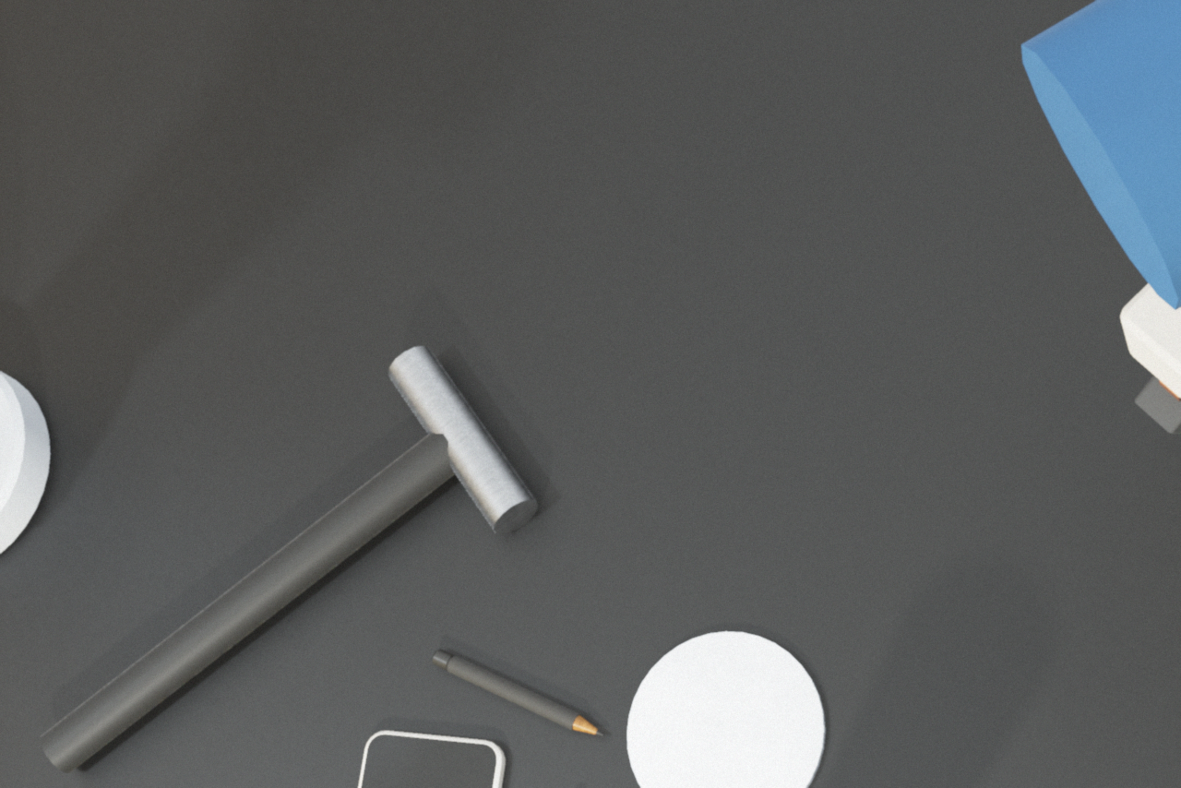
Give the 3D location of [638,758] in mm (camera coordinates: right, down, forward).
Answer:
(23, 179, 1124)

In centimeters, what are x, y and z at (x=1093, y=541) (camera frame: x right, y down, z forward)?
(24.1, 7.0, 109.2)

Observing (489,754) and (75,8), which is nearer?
(489,754)

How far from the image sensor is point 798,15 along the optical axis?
1.23 m

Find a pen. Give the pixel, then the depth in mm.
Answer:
[512, 692], 1150 mm

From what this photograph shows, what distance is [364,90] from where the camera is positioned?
130.5 centimetres

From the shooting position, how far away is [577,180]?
1243 millimetres

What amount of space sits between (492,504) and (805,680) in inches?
7.28

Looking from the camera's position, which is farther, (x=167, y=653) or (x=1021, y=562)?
(x=167, y=653)

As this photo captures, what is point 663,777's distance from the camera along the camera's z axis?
3.664 ft

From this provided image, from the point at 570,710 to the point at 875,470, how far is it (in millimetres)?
194

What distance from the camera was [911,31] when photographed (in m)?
1.21

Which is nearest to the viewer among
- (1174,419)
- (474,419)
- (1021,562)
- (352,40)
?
(1174,419)

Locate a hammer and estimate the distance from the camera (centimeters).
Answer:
(313, 555), 119.3 centimeters

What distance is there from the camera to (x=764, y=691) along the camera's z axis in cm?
111.5

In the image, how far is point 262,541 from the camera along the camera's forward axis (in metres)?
1.23

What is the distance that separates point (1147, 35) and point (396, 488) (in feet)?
1.95

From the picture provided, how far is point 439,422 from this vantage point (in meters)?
1.19

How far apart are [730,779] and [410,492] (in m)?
0.23
